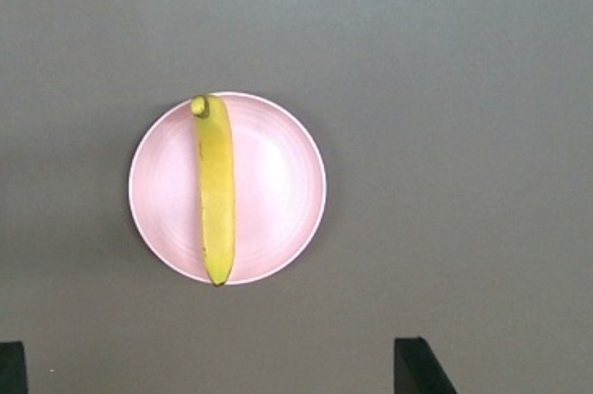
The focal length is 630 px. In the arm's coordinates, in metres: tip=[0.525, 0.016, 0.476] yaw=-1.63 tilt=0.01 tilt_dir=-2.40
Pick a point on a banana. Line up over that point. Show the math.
Banana: pixel (213, 137)
Going straight down, the gripper lands at: (232, 131)
Offset right in the picture ≈ -0.018 m
Offset up in the picture ≈ -0.003 m
Picture right, in the arm's axes = (cos(yaw), sin(yaw)) = (cos(-1.63), sin(-1.63)) = (-0.059, -0.998)
Picture up, in the arm's axes = (-sin(yaw), cos(yaw)) = (0.998, -0.059)
Move = offset right × picture right + offset up × picture up = -0.018 × (-0.059, -0.998) + (-0.003) × (0.998, -0.059) = (-0.002, 0.018) m
New position = tip + move = (0.525, 0.016) + (-0.002, 0.018) = (0.523, 0.034) m
Length of the move = √((-0.002)² + 0.018²) = 0.018 m
Already lined up (within 0.02 m)? 0.018 < 0.02, so yes
